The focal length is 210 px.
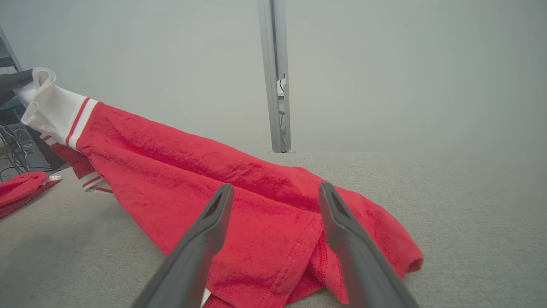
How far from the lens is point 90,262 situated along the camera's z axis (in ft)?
0.77

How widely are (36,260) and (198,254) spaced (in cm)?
32.8

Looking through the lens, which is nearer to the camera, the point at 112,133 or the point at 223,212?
the point at 223,212

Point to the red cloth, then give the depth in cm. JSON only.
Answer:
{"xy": [192, 171], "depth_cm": 24.8}

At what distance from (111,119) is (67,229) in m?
0.18

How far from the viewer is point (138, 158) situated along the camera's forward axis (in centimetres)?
24.0

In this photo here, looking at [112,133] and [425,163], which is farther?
[425,163]

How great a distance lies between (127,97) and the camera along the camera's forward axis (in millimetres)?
779

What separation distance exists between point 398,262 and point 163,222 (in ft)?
0.76

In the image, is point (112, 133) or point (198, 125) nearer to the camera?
point (112, 133)

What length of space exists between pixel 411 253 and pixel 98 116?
35.8 centimetres

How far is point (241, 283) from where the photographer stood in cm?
19.0

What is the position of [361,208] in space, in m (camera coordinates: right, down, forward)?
(0.099, 0.043, 0.238)

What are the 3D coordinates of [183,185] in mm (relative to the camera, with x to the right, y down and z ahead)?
(-101, 17, 239)

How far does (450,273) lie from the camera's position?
0.621 feet

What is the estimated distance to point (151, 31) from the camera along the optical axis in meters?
0.66

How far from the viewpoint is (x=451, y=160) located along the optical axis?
1.260 feet

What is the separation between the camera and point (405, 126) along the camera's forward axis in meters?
0.69
